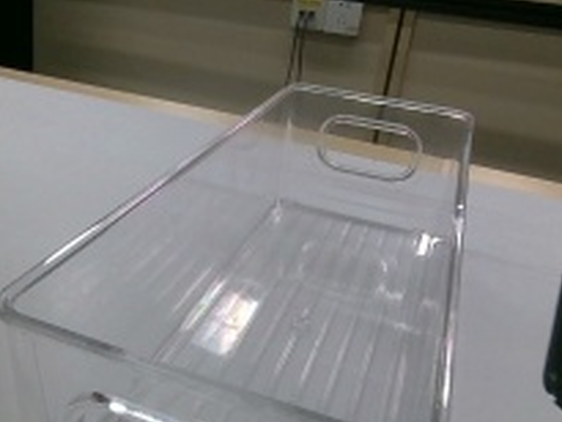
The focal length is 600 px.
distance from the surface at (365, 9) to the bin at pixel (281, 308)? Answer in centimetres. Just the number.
133.7
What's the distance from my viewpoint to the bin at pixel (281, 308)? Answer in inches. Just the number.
10.7
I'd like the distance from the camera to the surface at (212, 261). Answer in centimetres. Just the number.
27.3
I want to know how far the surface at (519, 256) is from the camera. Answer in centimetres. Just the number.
34.6
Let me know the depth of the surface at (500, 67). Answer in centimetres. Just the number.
146.8
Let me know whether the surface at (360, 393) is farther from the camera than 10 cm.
Yes.
